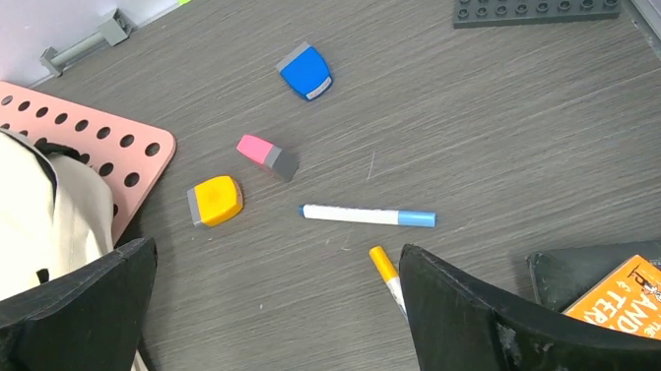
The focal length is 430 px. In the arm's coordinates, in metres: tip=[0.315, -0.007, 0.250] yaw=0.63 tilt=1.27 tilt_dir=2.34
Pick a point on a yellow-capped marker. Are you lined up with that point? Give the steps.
Yellow-capped marker: pixel (385, 273)
Where the gripper would land if lowered vertically: (393, 316)
Offset right in the image ≈ -0.001 m
Offset up in the image ≈ 0.034 m
Image right, in the arm's axes = (cos(yaw), sin(yaw)) = (cos(0.63), sin(0.63)) = (0.808, 0.589)
Image up, in the arm's axes = (-sin(yaw), cos(yaw)) = (-0.589, 0.808)
Move = offset right × image right + offset up × image up = -0.001 × (0.808, 0.589) + 0.034 × (-0.589, 0.808) = (-0.021, 0.027) m
Goal = tip + move = (0.315, -0.007) + (-0.021, 0.027) = (0.294, 0.020) m
Length of the move = √((-0.021)² + 0.027²) = 0.034 m
Lined up (within 0.02 m)? 0.034 ≥ 0.02, so no
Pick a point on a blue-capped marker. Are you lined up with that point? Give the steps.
Blue-capped marker: pixel (367, 216)
Where the gripper would land if lowered vertically: (393, 316)
Offset right in the image ≈ -0.013 m
Offset up in the image ≈ 0.086 m
Image right, in the arm's axes = (cos(yaw), sin(yaw)) = (cos(0.63), sin(0.63)) = (0.808, 0.589)
Image up, in the arm's axes = (-sin(yaw), cos(yaw)) = (-0.589, 0.808)
Move = offset right × image right + offset up × image up = -0.013 × (0.808, 0.589) + 0.086 × (-0.589, 0.808) = (-0.061, 0.062) m
Goal = tip + move = (0.315, -0.007) + (-0.061, 0.062) = (0.254, 0.055) m
Length of the move = √((-0.061)² + 0.062²) = 0.087 m
Lined up (within 0.02 m)? 0.087 ≥ 0.02, so no
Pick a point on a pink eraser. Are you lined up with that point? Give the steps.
Pink eraser: pixel (267, 156)
Where the gripper would land if lowered vertically: (393, 316)
Offset right in the image ≈ -0.094 m
Offset up in the image ≈ 0.141 m
Image right, in the arm's axes = (cos(yaw), sin(yaw)) = (cos(0.63), sin(0.63)) = (0.808, 0.589)
Image up, in the arm's axes = (-sin(yaw), cos(yaw)) = (-0.589, 0.808)
Move = offset right × image right + offset up × image up = -0.094 × (0.808, 0.589) + 0.141 × (-0.589, 0.808) = (-0.159, 0.059) m
Goal = tip + move = (0.315, -0.007) + (-0.159, 0.059) = (0.156, 0.052) m
Length of the move = √((-0.159)² + 0.059²) = 0.170 m
Lined up (within 0.02 m)? 0.170 ≥ 0.02, so no
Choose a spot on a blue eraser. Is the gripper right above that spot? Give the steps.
Blue eraser: pixel (304, 71)
Where the gripper would land if lowered vertically: (393, 316)
Offset right in the image ≈ -0.062 m
Offset up in the image ≈ 0.241 m
Image right, in the arm's axes = (cos(yaw), sin(yaw)) = (cos(0.63), sin(0.63)) = (0.808, 0.589)
Image up, in the arm's axes = (-sin(yaw), cos(yaw)) = (-0.589, 0.808)
Move = offset right × image right + offset up × image up = -0.062 × (0.808, 0.589) + 0.241 × (-0.589, 0.808) = (-0.192, 0.158) m
Goal = tip + move = (0.315, -0.007) + (-0.192, 0.158) = (0.123, 0.151) m
Length of the move = √((-0.192)² + 0.158²) = 0.249 m
Lined up (within 0.02 m)? 0.249 ≥ 0.02, so no
